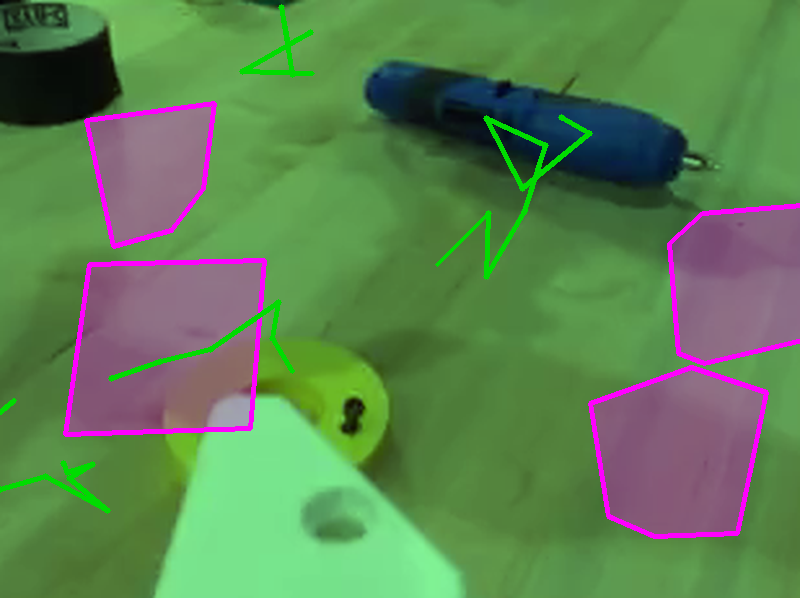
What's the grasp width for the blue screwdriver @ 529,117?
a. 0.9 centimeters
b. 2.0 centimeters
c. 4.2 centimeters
c
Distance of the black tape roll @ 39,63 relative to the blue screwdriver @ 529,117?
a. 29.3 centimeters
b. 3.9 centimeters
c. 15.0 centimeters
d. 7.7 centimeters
a
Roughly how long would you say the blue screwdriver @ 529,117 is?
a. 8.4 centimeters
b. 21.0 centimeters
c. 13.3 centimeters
b
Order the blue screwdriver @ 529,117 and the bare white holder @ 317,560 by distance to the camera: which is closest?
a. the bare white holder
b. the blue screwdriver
a
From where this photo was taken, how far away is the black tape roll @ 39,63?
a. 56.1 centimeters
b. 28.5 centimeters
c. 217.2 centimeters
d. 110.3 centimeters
a
